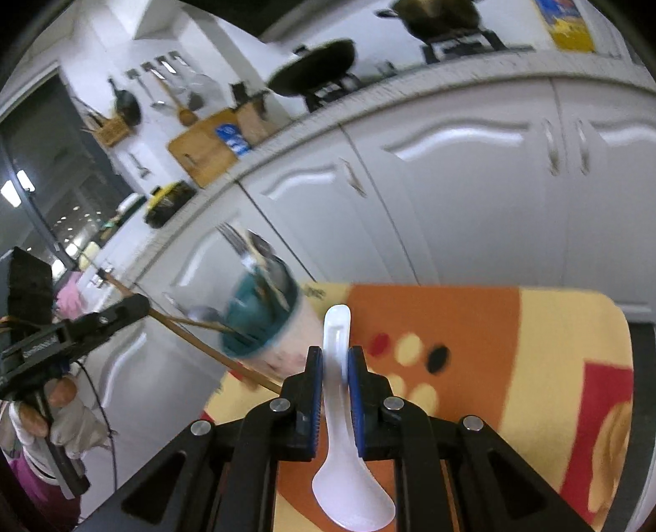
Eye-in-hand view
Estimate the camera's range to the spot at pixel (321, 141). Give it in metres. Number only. 0.558
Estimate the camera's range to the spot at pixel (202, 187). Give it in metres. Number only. 0.966
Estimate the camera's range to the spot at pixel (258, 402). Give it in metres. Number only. 0.334
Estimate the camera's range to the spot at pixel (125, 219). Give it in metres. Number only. 0.948
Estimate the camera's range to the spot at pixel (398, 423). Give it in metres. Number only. 0.067
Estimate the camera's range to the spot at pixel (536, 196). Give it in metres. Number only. 0.377
